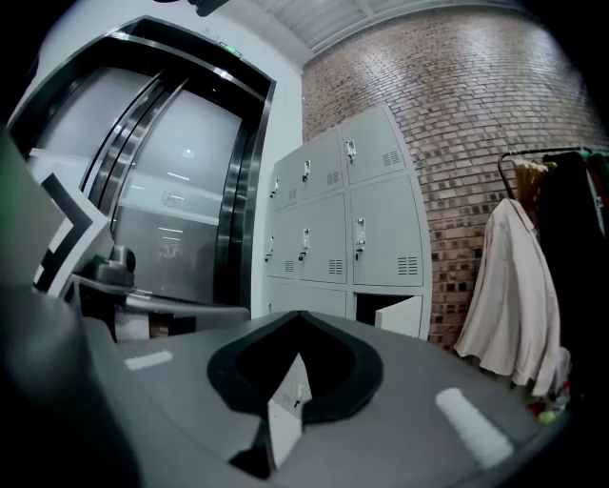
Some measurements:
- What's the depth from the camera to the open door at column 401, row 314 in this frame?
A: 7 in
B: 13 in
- B
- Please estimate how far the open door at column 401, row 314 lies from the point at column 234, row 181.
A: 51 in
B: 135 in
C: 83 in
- A
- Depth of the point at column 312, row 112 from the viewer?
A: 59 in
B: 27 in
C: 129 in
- A
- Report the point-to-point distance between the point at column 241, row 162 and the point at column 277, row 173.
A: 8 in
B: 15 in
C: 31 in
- B
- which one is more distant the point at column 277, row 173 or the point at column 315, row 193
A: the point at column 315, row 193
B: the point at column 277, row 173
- B
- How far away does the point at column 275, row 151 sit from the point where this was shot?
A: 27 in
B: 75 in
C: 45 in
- C
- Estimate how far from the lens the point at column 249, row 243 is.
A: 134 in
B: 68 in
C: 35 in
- C
